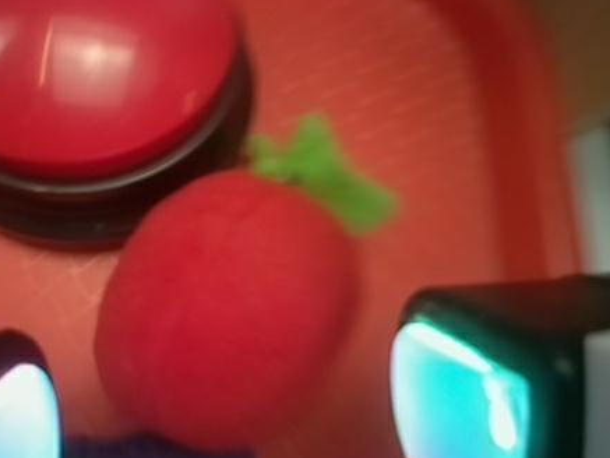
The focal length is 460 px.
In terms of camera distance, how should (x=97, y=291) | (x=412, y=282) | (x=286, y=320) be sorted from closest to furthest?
(x=286, y=320) < (x=97, y=291) < (x=412, y=282)

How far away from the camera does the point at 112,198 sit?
94 millimetres

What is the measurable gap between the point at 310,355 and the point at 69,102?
0.212 ft

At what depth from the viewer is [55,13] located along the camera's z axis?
0.082 metres

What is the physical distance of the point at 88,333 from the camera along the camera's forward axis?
0.337ft

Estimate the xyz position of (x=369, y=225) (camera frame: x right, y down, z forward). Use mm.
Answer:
(18, -1, 131)

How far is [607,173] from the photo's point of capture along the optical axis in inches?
6.73

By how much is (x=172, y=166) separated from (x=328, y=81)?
6.7cm

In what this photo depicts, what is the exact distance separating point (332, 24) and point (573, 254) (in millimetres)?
98

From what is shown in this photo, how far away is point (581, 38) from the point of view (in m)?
0.138

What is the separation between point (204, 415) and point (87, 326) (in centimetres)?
4.4

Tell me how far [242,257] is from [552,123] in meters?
0.109

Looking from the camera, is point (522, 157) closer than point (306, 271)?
No

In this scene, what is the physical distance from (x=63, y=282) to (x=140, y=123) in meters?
0.046

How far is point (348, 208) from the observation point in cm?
12.8

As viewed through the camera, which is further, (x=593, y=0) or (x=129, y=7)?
(x=593, y=0)

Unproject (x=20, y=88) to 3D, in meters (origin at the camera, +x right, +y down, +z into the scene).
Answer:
(-0.054, -0.026, 0.078)

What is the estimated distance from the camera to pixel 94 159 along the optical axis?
0.273 ft

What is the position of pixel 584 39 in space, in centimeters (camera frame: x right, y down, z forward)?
(8.2, -5.5, 13.7)

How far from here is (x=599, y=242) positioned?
161 millimetres

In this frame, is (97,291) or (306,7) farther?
(306,7)

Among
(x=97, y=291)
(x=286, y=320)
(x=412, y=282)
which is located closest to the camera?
(x=286, y=320)

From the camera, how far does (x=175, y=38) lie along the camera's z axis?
0.091 metres
